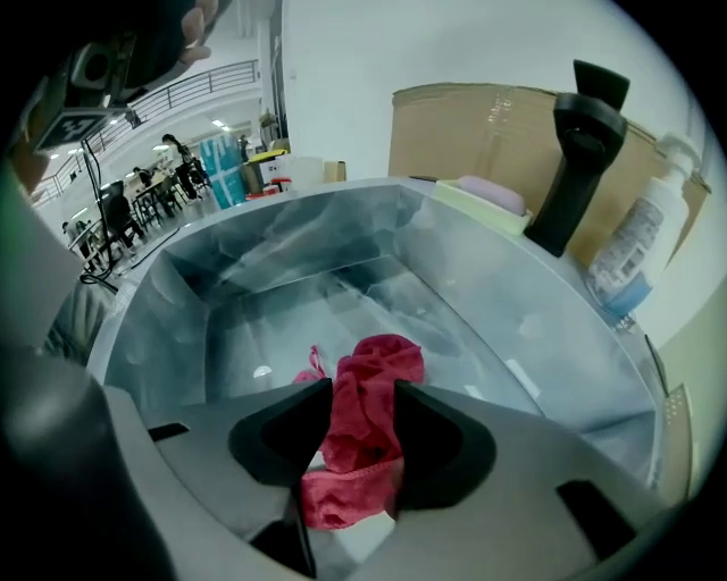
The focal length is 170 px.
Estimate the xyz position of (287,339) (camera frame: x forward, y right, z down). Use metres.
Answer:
(0.197, -0.093, 0.057)

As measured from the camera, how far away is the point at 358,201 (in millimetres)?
226

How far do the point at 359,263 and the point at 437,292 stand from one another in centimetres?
14.3

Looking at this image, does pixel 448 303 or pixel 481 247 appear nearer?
pixel 481 247

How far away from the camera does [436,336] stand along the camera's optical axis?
21.1cm

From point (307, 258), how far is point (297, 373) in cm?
16.3

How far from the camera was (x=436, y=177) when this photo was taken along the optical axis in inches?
12.36

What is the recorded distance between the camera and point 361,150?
52.4cm

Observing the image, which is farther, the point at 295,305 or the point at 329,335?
the point at 295,305

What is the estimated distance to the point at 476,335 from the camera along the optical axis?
0.209m

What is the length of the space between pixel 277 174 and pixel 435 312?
6.912 ft

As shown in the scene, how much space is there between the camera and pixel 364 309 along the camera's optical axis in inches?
9.29

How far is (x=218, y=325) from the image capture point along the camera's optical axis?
19.8cm

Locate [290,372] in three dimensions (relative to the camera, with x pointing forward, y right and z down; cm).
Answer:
(17.0, -8.1, 8.8)

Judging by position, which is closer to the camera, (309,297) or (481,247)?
(481,247)

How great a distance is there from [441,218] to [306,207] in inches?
6.79

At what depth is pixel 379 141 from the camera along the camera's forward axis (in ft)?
1.402

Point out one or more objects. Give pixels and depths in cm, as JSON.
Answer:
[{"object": "red towel", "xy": [384, 361], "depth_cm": 16.5}]
